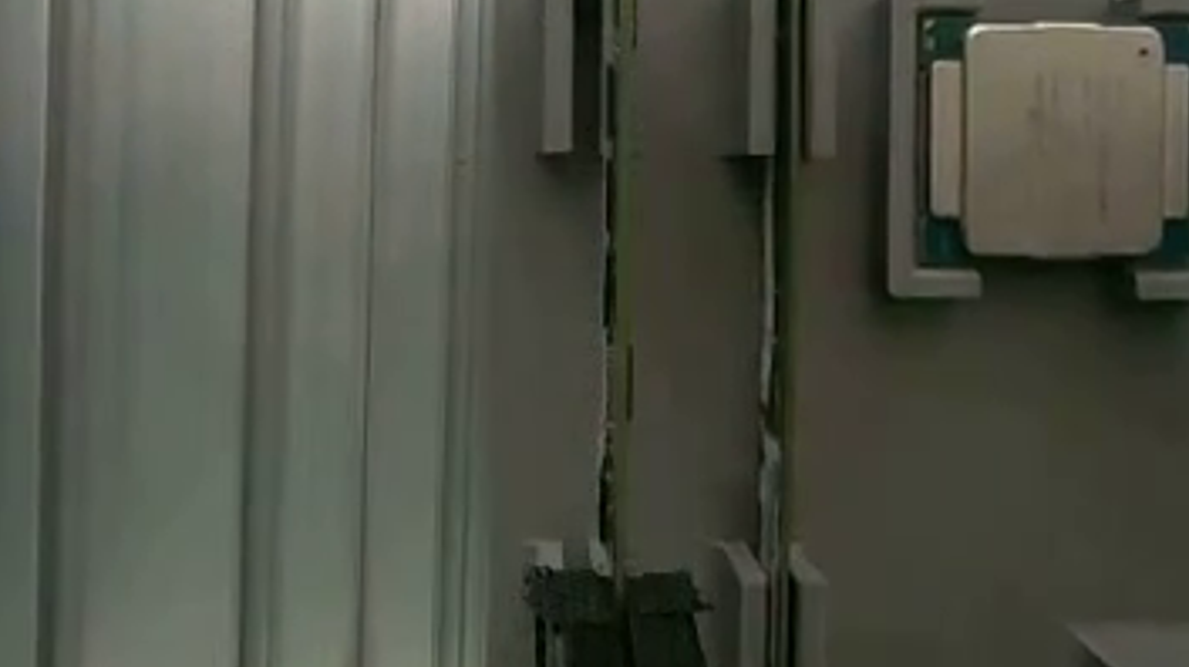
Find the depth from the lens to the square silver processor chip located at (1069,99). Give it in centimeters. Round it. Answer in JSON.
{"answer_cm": 24}
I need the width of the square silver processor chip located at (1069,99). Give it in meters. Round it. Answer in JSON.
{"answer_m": 0.04}
